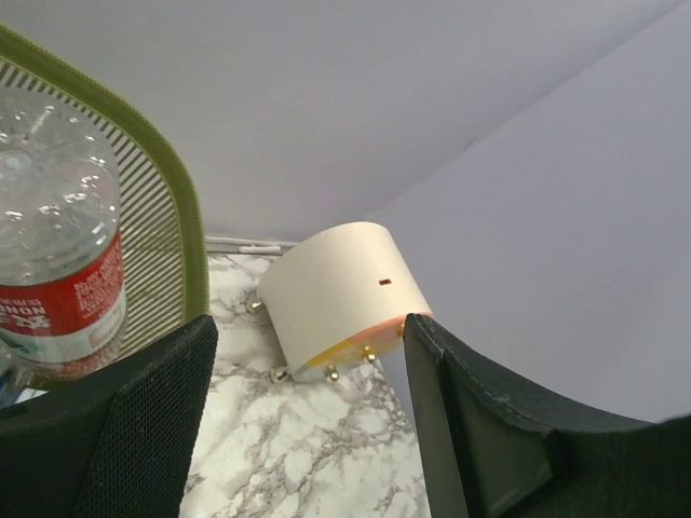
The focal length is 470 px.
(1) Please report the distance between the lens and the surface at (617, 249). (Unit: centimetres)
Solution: 87.4 cm
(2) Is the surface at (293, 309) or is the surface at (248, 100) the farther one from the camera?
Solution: The surface at (293, 309)
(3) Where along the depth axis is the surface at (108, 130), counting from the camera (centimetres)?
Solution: 34.1 cm
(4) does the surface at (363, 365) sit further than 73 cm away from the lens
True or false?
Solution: True
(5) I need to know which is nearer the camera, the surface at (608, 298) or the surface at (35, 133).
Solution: The surface at (35, 133)
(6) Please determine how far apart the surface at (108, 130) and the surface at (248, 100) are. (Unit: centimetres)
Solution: 23.4 cm
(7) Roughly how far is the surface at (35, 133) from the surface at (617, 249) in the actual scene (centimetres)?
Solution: 94.2 cm
